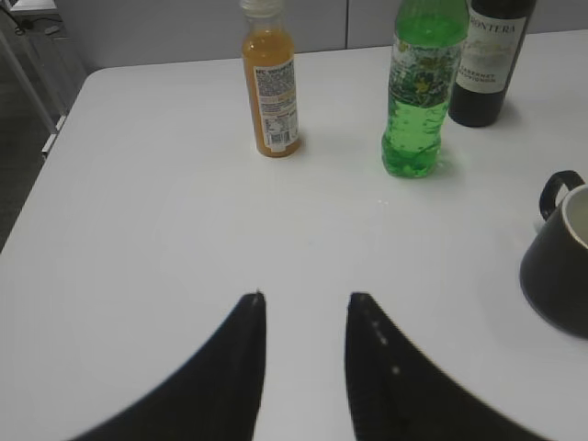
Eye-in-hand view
which one is more distant pixel (379, 423) or pixel (444, 263)
Reply in plain English.
Answer:
It would be pixel (444, 263).
From where the camera stands, is pixel (348, 153) or pixel (360, 78) closer? Reply in plain English.
Answer:
Pixel (348, 153) sits closer.
What's the depth of pixel (96, 220) in this frame? Reply in plain English.
Answer:
The camera is 46.6 centimeters from pixel (96, 220).
What's the z-distance of pixel (19, 170) from the camera? Reply in plain English.
Answer:
That's 162.5 centimeters.
depth from camera for pixel (422, 87)
Reply in plain English.
Answer:
40.5 centimeters, roughly.
How far apart, point to point, are pixel (360, 78) and pixel (444, 263)? Reply in plain English.
Answer:
My estimate is 32.5 centimeters.
